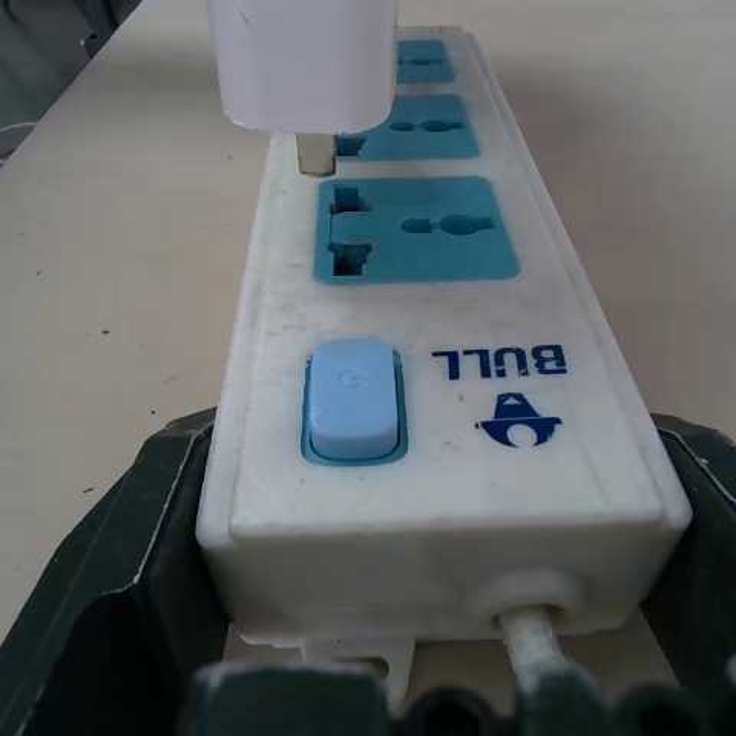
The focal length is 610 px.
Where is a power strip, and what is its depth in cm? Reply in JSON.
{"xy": [439, 459], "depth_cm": 6.9}
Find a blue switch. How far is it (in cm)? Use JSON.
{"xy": [351, 405], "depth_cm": 7.1}
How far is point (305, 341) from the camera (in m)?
0.083
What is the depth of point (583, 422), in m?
0.072
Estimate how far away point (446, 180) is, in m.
0.111
